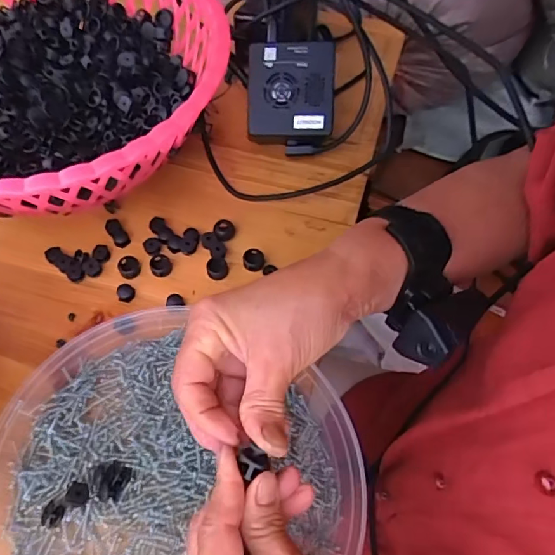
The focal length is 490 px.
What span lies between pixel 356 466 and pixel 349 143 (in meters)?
0.30

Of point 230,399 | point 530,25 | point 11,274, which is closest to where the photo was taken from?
point 230,399

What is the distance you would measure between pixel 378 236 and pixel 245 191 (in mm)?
182

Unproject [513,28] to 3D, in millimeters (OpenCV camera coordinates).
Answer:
(320, -342, 724)

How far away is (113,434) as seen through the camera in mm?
314

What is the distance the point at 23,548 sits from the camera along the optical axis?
275 millimetres

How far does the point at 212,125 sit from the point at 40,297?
0.23 meters

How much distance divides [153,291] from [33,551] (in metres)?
0.19

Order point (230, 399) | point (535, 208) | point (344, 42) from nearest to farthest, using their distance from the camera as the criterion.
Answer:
point (230, 399) → point (535, 208) → point (344, 42)

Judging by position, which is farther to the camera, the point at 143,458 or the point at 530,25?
the point at 530,25

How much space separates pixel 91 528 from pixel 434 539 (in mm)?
217

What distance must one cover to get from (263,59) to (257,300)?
0.26 metres

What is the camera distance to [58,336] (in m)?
0.36

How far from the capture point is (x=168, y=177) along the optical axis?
0.45 meters

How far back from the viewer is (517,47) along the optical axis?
0.76 metres

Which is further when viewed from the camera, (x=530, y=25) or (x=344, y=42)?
(x=530, y=25)

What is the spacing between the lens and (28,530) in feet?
0.92

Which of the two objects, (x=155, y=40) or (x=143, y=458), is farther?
(x=155, y=40)

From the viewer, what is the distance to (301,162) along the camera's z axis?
0.46 metres

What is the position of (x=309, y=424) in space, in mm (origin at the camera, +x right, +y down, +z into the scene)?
(20, 99, 327)

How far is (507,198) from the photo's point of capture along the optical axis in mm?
346

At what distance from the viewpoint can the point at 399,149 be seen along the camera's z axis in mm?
792

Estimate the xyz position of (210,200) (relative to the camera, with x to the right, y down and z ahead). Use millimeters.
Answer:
(-62, -67, 435)
